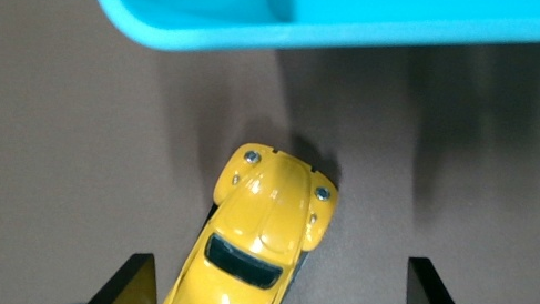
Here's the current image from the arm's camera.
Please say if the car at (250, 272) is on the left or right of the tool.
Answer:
Left
